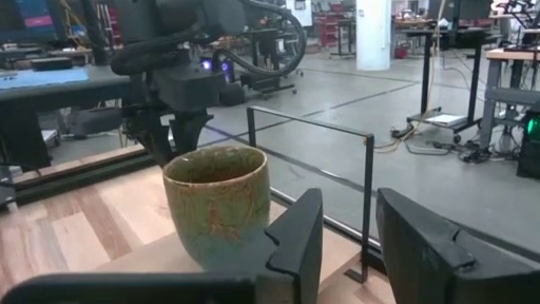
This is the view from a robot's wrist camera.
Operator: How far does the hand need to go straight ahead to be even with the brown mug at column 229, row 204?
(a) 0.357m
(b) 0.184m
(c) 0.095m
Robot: (b)
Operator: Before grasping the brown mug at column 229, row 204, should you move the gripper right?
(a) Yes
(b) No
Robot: (b)
